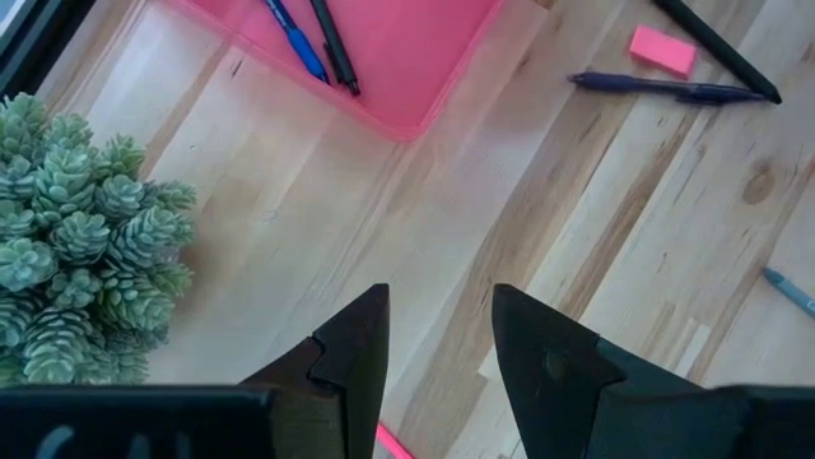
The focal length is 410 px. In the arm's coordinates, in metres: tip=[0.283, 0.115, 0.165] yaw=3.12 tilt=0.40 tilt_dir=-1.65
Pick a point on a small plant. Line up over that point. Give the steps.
Small plant: pixel (77, 217)
Spot straight below the gripper: (420, 274)
Offset right in the image ~ -0.148 m
Offset up in the image ~ 0.030 m
Image right, in the arm's axes = (cos(yaw), sin(yaw)) = (cos(3.12), sin(3.12)) = (-1.000, 0.022)
Image up, in the arm's axes = (-sin(yaw), cos(yaw)) = (-0.022, -1.000)
Move = offset right * image right + offset up * image up = -0.148 * (-1.000, 0.022) + 0.030 * (-0.022, -1.000) = (0.147, -0.033) m
Goal = tip + move = (0.283, 0.115) + (0.147, -0.033) = (0.430, 0.082) m
Length of the move = sqrt(0.147**2 + (-0.033)**2) = 0.151 m
Lined up already (within 0.02 m)? 0.151 >= 0.02, so no
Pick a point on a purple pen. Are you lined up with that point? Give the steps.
Purple pen: pixel (662, 87)
Spot straight below the gripper: (420, 274)
Offset right in the image ~ 0.177 m
Offset up in the image ~ 0.134 m
Image right, in the arm's axes = (cos(yaw), sin(yaw)) = (cos(3.12), sin(3.12)) = (-1.000, 0.022)
Image up, in the arm's axes = (-sin(yaw), cos(yaw)) = (-0.022, -1.000)
Move = offset right * image right + offset up * image up = 0.177 * (-1.000, 0.022) + 0.134 * (-0.022, -1.000) = (-0.180, -0.130) m
Goal = tip + move = (0.283, 0.115) + (-0.180, -0.130) = (0.103, -0.015) m
Length of the move = sqrt((-0.180)**2 + (-0.130)**2) = 0.222 m
Lined up (within 0.02 m)? 0.222 >= 0.02, so no
